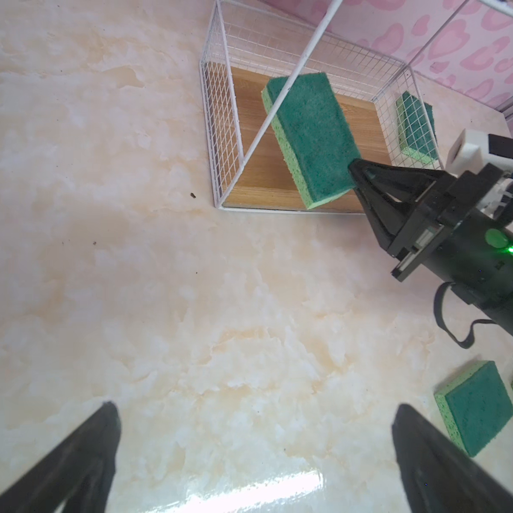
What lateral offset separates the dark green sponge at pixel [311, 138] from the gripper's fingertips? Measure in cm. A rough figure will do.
right by 6 centimetres
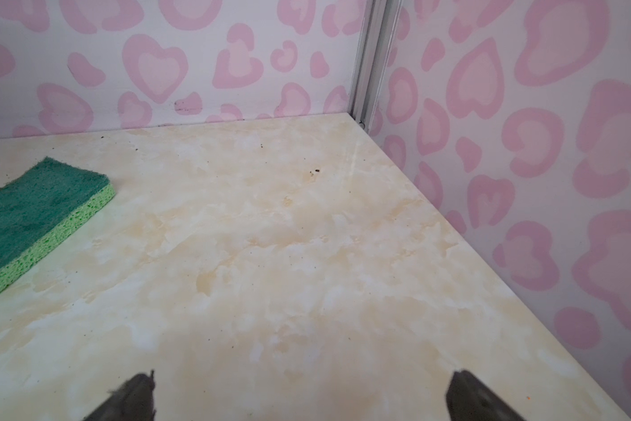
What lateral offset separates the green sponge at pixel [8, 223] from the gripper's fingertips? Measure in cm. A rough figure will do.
left by 22 centimetres
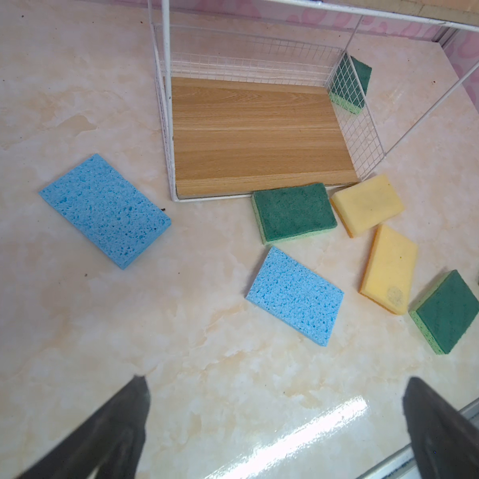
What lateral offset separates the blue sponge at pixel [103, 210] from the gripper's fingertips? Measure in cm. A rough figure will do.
left by 20 centimetres
